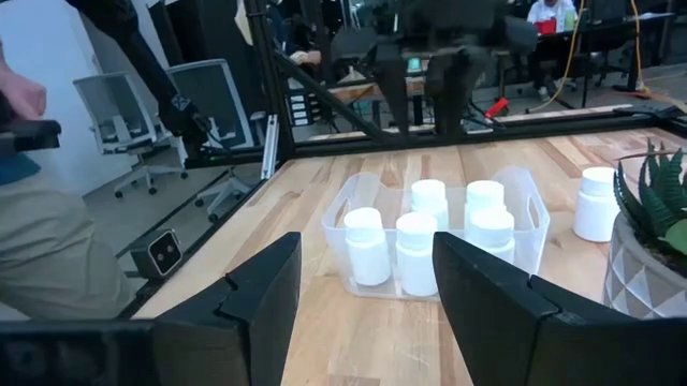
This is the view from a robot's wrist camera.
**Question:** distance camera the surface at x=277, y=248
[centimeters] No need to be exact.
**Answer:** Maybe 9 cm.

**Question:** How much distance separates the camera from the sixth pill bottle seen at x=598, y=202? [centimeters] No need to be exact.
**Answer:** The depth is 35 cm.

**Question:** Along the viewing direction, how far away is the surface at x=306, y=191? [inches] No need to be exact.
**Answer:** I'd say 24 in.

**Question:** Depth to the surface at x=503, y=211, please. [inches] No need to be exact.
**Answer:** 12 in.

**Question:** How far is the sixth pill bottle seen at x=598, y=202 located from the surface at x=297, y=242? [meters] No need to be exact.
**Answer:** It comes to 0.37 m.

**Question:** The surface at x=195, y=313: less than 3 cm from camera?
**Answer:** No.

